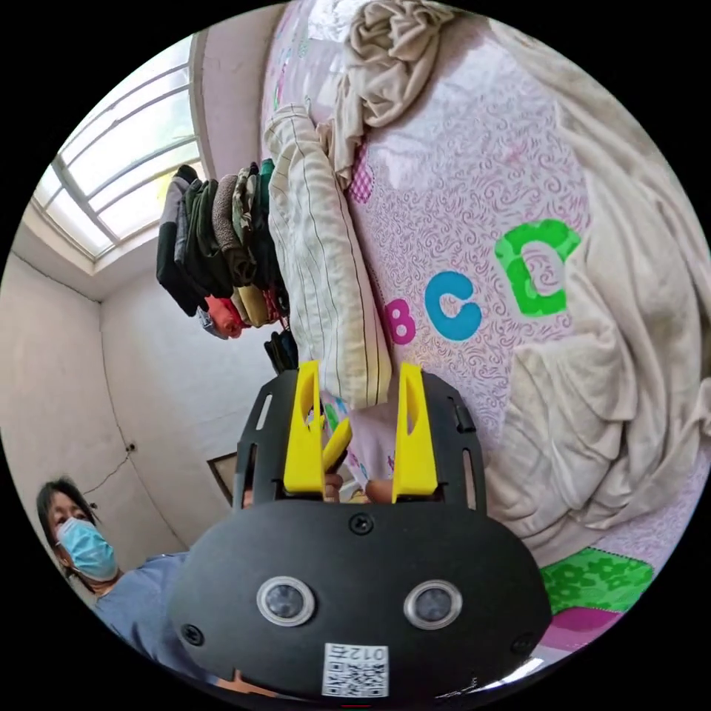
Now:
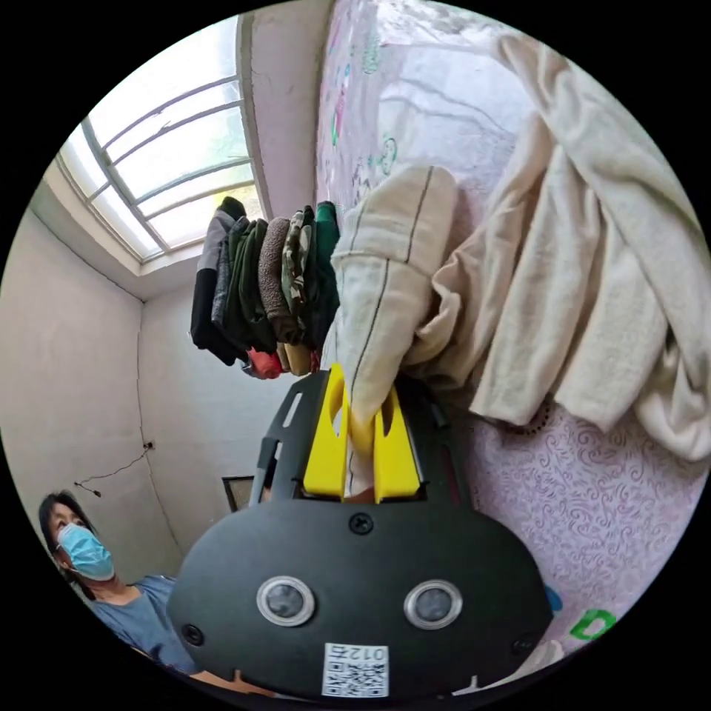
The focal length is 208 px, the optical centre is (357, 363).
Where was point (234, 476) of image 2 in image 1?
[218, 456]
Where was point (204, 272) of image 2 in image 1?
[166, 225]
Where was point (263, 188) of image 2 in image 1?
[208, 162]
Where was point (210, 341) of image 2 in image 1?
[174, 282]
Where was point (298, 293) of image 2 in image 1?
[246, 223]
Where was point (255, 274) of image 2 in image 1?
[210, 219]
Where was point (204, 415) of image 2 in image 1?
[177, 402]
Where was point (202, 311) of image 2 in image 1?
[166, 255]
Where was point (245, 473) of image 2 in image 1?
[229, 450]
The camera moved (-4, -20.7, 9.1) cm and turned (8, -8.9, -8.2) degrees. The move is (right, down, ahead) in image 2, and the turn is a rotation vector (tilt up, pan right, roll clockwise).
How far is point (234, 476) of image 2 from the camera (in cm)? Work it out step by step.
Match in image 1: (218, 456)
Lens distortion: too large to triangulate
Estimated depth ≈ 246.1 cm
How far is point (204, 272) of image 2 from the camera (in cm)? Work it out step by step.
Match in image 1: (166, 225)
Lens distortion: too large to triangulate
Estimated depth ≈ 50.6 cm
